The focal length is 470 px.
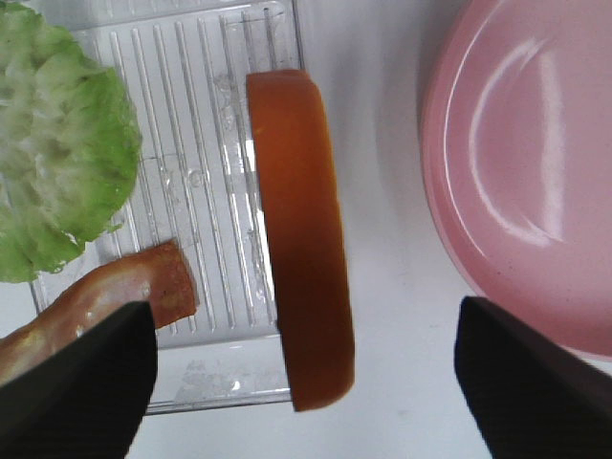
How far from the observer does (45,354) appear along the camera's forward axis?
207mm

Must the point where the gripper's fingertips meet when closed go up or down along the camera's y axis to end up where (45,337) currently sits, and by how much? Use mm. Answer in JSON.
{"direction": "down", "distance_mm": 24}

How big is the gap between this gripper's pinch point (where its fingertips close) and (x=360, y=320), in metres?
0.145

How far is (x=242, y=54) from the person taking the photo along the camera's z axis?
0.234m

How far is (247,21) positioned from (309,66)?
1.45 inches

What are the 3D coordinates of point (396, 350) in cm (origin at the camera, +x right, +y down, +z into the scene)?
(5.1, 7.8, 26.2)

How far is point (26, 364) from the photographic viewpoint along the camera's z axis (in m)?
0.197

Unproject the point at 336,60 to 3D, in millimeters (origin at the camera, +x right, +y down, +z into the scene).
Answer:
(16, -73, 233)

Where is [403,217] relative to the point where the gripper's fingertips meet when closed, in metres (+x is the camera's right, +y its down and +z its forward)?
(0.052, -0.027, 0.126)

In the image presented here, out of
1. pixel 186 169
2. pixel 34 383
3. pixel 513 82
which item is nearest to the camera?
pixel 34 383

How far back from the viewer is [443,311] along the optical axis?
256 mm

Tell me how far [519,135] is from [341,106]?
87 mm

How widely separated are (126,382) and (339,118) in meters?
0.169

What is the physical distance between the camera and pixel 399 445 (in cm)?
27.3

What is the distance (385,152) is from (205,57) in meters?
0.102

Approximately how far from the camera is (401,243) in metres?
0.250

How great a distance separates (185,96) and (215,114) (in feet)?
0.058

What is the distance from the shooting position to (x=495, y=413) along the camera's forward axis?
0.101 m

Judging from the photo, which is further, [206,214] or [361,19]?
[206,214]

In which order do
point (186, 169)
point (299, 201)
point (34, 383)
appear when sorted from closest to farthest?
point (34, 383), point (299, 201), point (186, 169)

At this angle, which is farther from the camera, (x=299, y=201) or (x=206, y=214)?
(x=206, y=214)

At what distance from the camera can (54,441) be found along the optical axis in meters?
0.074

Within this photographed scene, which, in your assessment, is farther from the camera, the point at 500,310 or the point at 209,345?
the point at 209,345

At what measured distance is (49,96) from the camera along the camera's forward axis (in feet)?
0.696

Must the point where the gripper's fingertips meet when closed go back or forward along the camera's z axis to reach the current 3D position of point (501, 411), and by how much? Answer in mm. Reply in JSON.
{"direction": "back", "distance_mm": 22}

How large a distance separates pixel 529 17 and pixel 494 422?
0.613 feet

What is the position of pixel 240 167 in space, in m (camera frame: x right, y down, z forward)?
(-0.033, -0.021, 0.245)
